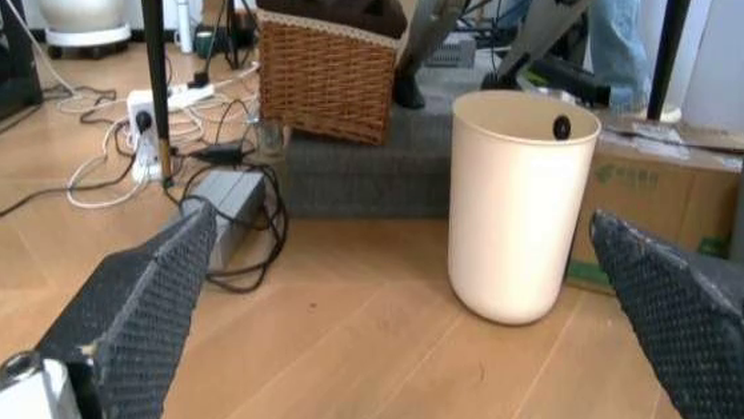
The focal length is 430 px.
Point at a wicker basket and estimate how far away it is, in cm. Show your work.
Location: (326, 76)
Edges: (261, 67), (391, 91)
Apparent span = sqrt((391 - 261)^2 + (91 - 67)^2) = 132 px
Physical span ≈ 29.2 cm
Distance = focal length * physical span / apparent span = 430 * 29.2 / 132 = 95.1 cm
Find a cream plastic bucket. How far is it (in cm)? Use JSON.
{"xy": [518, 176], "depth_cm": 61.5}
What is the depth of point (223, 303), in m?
0.759
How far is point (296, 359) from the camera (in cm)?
66.4
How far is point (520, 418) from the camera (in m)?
0.591
